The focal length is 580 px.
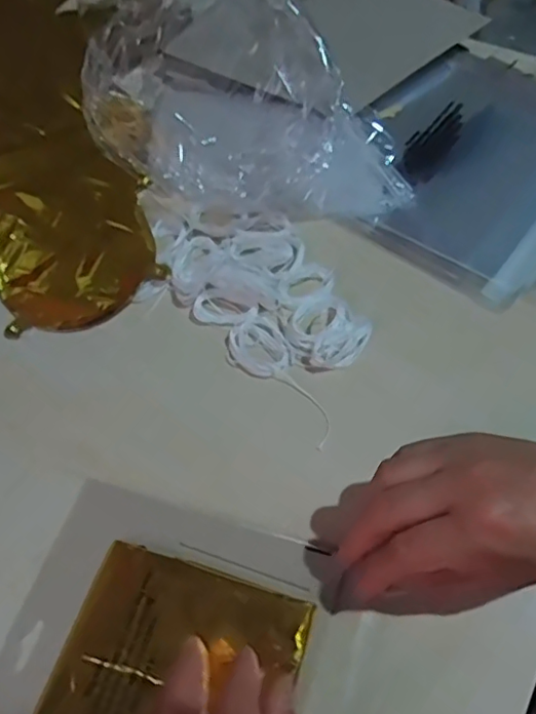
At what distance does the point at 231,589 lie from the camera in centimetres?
31.4

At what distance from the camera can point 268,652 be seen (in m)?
0.290

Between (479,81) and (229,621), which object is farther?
(479,81)

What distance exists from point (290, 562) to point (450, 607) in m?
0.091

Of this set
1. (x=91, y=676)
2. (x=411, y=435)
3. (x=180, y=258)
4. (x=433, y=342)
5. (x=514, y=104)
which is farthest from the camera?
(x=514, y=104)

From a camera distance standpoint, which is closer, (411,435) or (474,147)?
(411,435)

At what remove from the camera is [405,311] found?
0.406m

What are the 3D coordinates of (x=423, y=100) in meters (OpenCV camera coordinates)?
(0.138, -0.225, 0.535)

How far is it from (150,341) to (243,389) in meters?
0.076

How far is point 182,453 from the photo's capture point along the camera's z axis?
14.68 inches

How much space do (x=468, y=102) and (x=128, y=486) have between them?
1.423 feet

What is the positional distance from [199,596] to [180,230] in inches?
10.96

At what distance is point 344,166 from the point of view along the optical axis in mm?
472

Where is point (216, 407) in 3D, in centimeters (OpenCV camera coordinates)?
(-3.4, 3.4, 38.8)

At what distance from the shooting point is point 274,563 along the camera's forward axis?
32.3cm

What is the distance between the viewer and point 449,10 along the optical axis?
1.916 feet

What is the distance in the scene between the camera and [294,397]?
1.264 ft

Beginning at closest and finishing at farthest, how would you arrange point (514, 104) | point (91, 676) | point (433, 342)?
1. point (91, 676)
2. point (433, 342)
3. point (514, 104)

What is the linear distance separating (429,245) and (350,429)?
0.165m

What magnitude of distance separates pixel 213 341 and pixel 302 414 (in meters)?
0.084

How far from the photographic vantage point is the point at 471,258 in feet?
1.413

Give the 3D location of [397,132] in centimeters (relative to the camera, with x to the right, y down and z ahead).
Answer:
(11.2, -19.1, 51.7)

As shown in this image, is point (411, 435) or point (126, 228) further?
point (126, 228)
